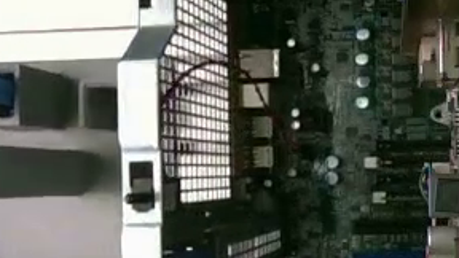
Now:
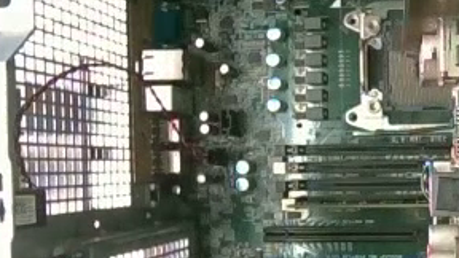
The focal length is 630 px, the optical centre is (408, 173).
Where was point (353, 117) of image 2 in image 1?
[437, 114]
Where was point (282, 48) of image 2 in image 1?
[369, 48]
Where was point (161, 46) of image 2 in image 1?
[254, 46]
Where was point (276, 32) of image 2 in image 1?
[365, 33]
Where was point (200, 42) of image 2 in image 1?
[291, 42]
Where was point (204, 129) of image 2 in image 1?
[295, 125]
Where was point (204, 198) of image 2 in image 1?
[293, 191]
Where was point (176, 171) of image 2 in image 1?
[268, 165]
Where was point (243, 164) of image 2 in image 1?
[332, 159]
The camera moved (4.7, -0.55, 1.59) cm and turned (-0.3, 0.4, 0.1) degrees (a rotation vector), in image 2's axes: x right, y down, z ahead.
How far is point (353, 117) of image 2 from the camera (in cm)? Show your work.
Same point in image 1: (437, 114)
Lens distortion: small
With the camera's turn undone = (437, 114) rotated by (0.3, -0.4, -0.1) degrees = (433, 111)
Disparity in x = 433 - 353 = 80 px
Pixels from centre = 433 - 408 = 25 px
Depth = (focal length * move right - pixels from centre * move ahead) / disparity = (630 * 4.7 - 25 * 1.59) / 80 = (2961 - 39.75) / 80 = 2921.25 / 80 = 36.5 cm
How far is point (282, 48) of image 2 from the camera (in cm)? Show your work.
Same point in image 1: (369, 48)
Lens distortion: small
With the camera's turn undone = (369, 48) rotated by (0.3, -0.4, -0.1) degrees = (364, 45)
Disparity in x = 364 - 282 = 82 px
Pixels from centre = 364 - 408 = -44 px
Depth = (focal length * move right - pixels from centre * move ahead) / disparity = (630 * 4.7 - (-44) * 1.59) / 82 = (2961 - (-69.96)) / 82 = 3030.96 / 82 = 37.0 cm
